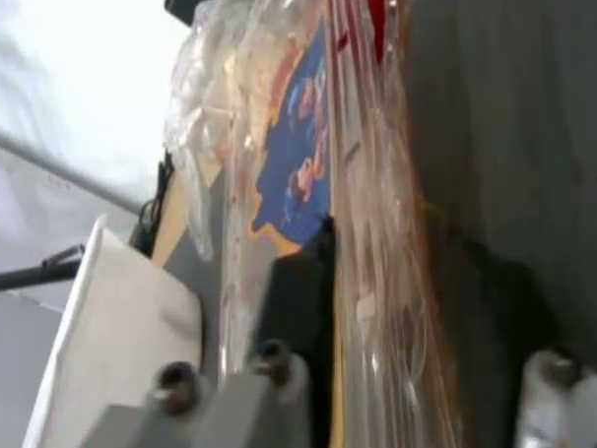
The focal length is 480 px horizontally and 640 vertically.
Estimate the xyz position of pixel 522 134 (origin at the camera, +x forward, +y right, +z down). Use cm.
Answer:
(13.4, 6.5, -2.0)

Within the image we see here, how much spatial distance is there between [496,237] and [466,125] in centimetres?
3.7

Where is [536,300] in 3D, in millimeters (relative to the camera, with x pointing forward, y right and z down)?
(117, 61, 15)

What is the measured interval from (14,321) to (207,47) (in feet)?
3.691

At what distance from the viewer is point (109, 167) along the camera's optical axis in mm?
989

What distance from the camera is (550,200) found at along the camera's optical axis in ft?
0.392

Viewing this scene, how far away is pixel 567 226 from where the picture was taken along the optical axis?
11.2 centimetres

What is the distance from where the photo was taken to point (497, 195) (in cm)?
13.7

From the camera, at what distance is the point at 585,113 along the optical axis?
0.117 metres

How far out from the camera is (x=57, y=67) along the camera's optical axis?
83.6 cm

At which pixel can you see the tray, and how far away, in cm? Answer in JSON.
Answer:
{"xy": [369, 229], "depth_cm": 12.4}

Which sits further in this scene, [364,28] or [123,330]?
[123,330]

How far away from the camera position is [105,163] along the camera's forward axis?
0.982 metres

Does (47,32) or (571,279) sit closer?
(571,279)

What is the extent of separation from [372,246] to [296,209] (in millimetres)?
38

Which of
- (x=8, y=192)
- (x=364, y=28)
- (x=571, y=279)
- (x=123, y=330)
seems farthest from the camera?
(x=8, y=192)

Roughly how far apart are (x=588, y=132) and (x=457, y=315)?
5.1 cm

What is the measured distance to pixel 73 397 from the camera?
0.298m
